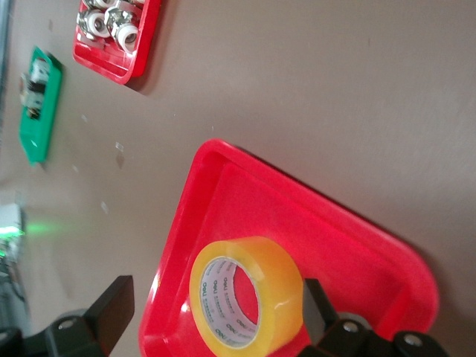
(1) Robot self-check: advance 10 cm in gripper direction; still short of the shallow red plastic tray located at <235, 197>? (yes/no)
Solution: Yes.
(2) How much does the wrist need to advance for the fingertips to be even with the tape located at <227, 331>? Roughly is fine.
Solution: 11 cm in the pointing direction.
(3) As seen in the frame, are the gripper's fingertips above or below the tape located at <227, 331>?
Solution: The gripper's fingertips appear above the tape located at <227, 331> in the frame.
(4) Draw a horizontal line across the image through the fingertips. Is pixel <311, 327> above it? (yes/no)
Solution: No.
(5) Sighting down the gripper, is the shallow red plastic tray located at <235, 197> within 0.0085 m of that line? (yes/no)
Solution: No.
